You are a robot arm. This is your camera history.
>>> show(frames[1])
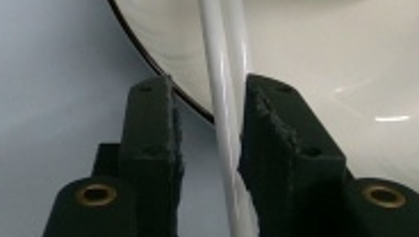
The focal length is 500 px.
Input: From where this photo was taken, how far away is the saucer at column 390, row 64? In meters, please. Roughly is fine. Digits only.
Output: 0.18
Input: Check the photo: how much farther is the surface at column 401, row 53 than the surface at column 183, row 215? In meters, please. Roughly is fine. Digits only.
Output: 0.03
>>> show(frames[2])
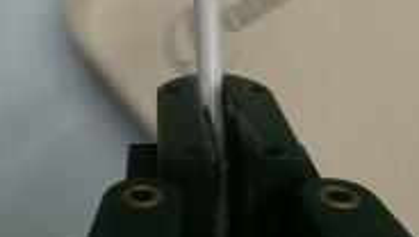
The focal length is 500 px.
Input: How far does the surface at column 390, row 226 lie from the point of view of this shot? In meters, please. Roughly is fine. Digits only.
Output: 0.07
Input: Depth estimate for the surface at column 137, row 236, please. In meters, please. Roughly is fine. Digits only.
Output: 0.06
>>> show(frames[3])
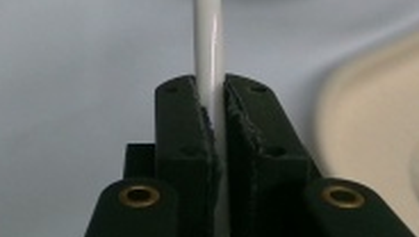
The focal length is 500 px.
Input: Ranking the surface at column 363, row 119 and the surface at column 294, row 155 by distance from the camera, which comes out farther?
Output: surface at column 363, row 119
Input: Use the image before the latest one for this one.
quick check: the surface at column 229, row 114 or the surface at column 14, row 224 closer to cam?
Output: surface at column 229, row 114
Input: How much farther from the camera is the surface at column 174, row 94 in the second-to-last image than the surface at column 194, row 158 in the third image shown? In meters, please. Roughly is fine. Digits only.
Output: 0.02
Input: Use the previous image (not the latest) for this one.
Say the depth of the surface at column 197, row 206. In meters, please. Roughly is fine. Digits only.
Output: 0.08
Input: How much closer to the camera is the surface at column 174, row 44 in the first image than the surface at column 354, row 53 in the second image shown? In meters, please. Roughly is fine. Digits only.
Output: 0.06
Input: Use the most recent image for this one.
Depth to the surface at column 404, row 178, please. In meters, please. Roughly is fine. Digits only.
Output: 0.19
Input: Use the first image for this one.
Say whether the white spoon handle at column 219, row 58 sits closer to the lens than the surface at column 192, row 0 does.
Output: yes
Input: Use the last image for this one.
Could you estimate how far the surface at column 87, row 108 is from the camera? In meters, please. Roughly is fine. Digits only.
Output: 0.18
